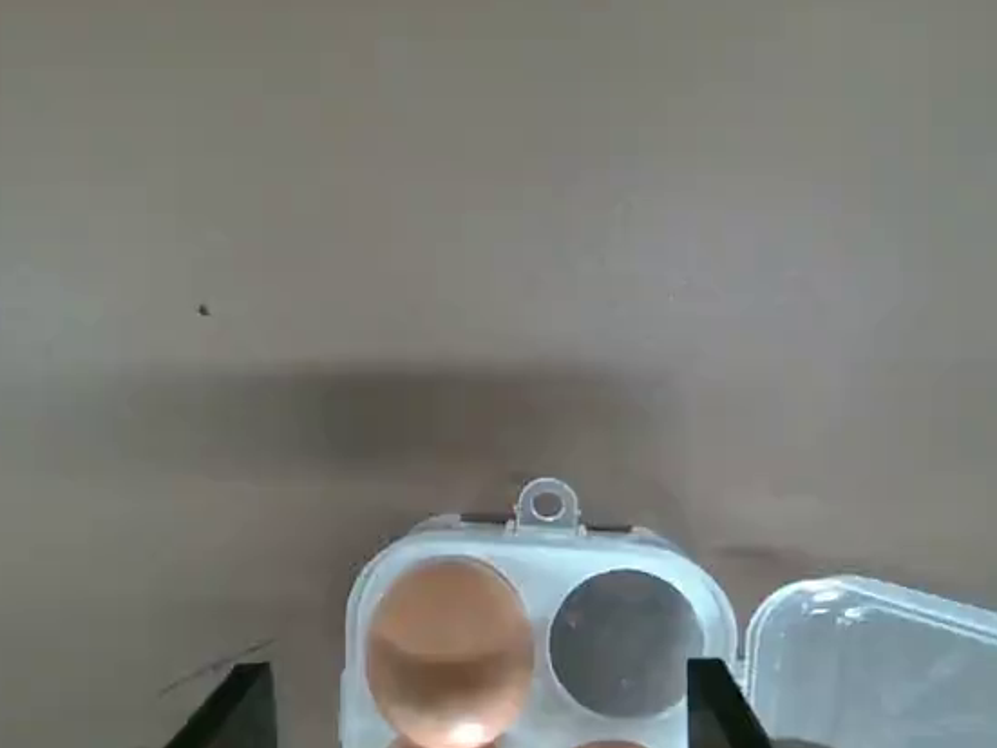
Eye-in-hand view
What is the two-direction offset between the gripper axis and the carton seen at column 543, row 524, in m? right: 0.013 m, up: 0.023 m
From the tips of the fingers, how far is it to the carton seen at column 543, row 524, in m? 0.044 m
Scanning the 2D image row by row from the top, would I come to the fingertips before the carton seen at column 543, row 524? no
